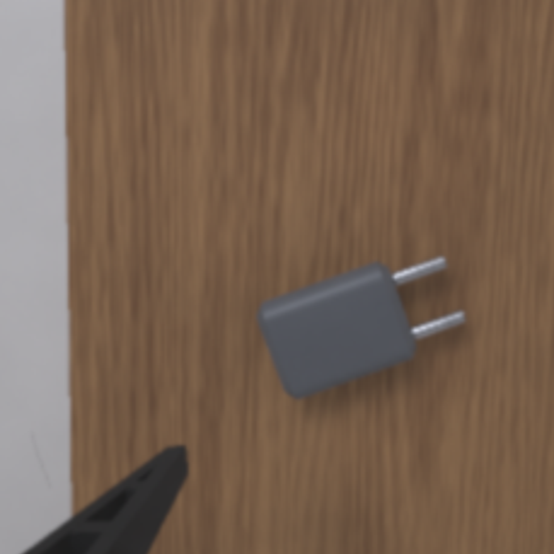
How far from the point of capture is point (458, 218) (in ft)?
0.661

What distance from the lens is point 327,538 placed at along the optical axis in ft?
0.735

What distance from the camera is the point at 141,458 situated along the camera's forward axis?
0.227 meters

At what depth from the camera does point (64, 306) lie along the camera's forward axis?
22.3cm

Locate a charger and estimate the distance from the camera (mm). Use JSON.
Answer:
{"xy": [344, 327], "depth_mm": 197}

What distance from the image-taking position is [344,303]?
19.6 centimetres

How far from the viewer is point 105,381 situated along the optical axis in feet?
0.733
